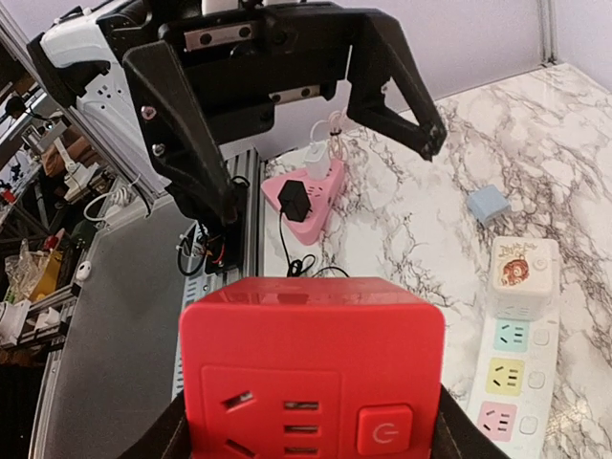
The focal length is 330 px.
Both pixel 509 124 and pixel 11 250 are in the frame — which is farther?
pixel 11 250

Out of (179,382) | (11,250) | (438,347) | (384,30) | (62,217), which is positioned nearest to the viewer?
(438,347)

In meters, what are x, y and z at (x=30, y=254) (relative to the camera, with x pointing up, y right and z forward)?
(-0.117, -1.141, 1.083)

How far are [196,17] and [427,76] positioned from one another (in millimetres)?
609

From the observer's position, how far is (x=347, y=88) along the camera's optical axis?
0.60 m

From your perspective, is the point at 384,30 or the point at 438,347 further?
the point at 384,30

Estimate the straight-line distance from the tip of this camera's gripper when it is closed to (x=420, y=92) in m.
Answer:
0.13

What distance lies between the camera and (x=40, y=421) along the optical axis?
1.544 ft

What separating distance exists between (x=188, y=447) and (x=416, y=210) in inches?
16.49

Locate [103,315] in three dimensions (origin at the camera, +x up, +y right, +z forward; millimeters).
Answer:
(-182, -403, 588)

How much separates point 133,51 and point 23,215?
356.8 centimetres

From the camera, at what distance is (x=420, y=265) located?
0.38 meters

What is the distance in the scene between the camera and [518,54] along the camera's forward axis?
0.56 meters

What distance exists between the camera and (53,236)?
2313 millimetres

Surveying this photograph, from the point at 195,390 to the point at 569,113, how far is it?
633 millimetres

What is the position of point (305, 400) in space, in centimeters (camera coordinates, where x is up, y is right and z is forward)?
(-3.7, 0.2, 6.5)

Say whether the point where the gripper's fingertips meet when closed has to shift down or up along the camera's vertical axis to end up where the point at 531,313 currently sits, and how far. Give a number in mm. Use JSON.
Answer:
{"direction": "down", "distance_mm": 25}

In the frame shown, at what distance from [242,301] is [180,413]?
0.118 feet

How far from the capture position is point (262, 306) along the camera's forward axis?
0.222 ft

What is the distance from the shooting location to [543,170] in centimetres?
37.3

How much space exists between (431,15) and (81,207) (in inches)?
54.91

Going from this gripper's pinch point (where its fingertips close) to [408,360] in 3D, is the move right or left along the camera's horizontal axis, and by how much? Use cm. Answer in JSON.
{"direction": "right", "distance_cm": 2.3}

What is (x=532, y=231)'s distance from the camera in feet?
1.10

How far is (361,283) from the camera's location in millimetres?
104

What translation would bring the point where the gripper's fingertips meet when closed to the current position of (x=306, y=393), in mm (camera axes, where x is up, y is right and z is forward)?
(16, 1, -29)

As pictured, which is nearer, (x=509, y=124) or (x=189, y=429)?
(x=189, y=429)

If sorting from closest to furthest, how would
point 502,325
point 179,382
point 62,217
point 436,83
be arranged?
point 502,325 < point 179,382 < point 436,83 < point 62,217
